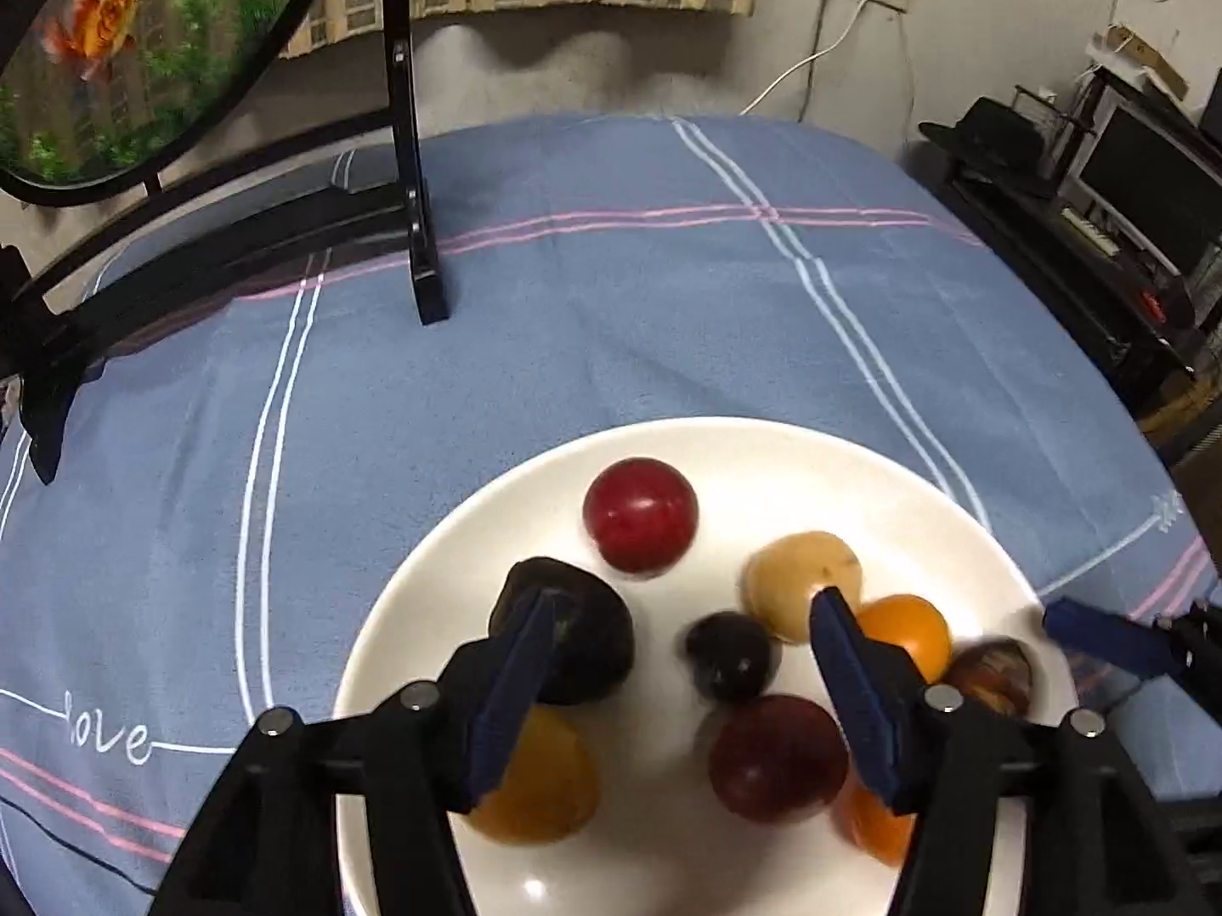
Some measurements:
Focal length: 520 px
1. Find the distance between the white plate @ (762, 486) and the fruit @ (639, 509).
5.8 cm
2. Could you tell me the width of the fruit @ (639, 509)?
3.5 cm
3. What's the distance from my viewpoint to the fruit @ (639, 509)?
15.8 cm
